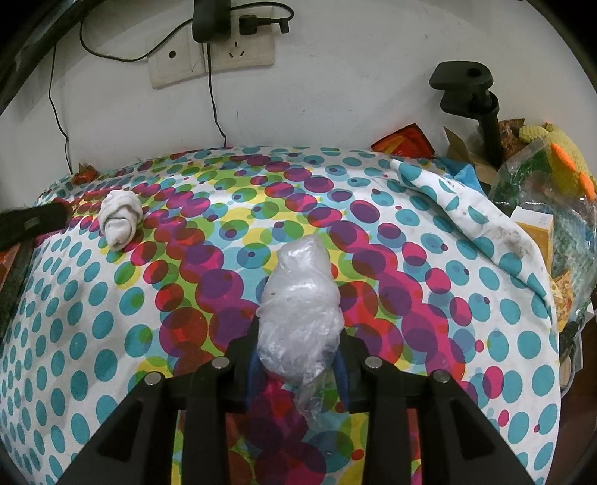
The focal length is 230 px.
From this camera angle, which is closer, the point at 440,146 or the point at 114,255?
the point at 114,255

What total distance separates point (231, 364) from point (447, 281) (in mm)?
157

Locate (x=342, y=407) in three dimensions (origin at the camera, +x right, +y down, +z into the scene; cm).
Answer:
(2.5, 7.7, 9.8)

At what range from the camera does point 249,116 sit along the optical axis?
0.26 meters

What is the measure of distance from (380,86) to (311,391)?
1.039 feet

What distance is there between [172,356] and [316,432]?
0.09 meters

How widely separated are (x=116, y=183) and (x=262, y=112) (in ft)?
0.80

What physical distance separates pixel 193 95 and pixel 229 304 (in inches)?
11.01

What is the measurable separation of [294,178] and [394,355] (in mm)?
192

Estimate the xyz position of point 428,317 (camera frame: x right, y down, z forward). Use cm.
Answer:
(8.8, 3.9, 12.8)

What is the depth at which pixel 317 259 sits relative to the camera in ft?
0.38

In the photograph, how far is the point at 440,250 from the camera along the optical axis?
166mm

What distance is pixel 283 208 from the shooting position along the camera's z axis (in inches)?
7.84

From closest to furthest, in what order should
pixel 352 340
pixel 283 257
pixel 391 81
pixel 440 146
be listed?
pixel 352 340
pixel 283 257
pixel 391 81
pixel 440 146

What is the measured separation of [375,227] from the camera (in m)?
0.18

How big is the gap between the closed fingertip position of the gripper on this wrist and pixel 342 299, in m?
0.03

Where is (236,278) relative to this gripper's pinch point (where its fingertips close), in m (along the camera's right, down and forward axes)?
(-0.041, -0.023, 0.024)

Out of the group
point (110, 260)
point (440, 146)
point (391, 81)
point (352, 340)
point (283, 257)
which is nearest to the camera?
point (352, 340)

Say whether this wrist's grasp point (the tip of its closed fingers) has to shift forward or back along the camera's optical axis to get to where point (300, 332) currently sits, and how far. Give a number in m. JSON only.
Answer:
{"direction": "back", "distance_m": 0.043}

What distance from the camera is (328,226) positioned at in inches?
7.22

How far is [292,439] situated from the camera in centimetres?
8.8

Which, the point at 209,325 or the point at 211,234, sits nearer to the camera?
the point at 209,325

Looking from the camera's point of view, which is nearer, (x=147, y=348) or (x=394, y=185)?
(x=147, y=348)

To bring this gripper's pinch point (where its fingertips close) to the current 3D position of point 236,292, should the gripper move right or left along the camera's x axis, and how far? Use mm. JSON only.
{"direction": "left", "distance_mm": 39}

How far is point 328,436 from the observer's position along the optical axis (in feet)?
0.29

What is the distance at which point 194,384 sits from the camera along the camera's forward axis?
6.1 centimetres

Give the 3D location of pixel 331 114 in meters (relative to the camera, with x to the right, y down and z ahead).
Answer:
(0.048, -0.186, 0.253)
